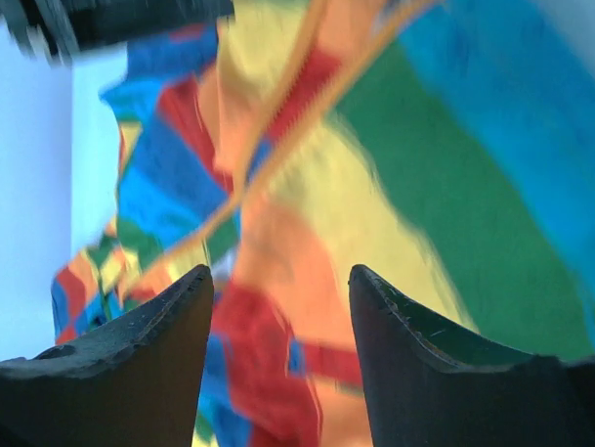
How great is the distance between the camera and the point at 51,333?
30.18 inches

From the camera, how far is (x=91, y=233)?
1.974ft

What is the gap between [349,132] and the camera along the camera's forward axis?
0.225 m

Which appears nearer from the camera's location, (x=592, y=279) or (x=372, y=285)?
(x=372, y=285)

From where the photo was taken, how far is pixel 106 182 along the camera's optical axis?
54.8cm

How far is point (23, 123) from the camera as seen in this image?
2.191ft

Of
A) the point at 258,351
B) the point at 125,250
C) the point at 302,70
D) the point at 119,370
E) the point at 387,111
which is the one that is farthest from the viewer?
the point at 125,250

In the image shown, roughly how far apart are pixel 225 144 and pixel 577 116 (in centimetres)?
19.3

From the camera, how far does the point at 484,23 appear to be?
6.84 inches

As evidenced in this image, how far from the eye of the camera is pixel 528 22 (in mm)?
166

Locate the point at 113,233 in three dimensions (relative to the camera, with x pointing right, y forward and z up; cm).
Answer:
(-20.5, 46.0, -1.1)

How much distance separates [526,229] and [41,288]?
80.0 cm

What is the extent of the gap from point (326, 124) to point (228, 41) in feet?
0.278

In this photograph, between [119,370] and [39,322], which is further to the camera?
[39,322]

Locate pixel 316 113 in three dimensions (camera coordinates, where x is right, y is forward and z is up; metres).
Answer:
(0.010, 0.235, 0.061)

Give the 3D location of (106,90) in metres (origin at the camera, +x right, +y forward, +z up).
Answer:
(-0.209, 0.449, 0.145)

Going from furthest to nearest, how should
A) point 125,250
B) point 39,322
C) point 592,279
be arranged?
point 39,322 → point 125,250 → point 592,279

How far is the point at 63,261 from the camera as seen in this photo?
754mm

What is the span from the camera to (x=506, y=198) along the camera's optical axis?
18.0 cm

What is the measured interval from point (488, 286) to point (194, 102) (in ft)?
0.721

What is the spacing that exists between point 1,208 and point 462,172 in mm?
740

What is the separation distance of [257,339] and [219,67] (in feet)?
0.605

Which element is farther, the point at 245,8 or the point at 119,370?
the point at 245,8
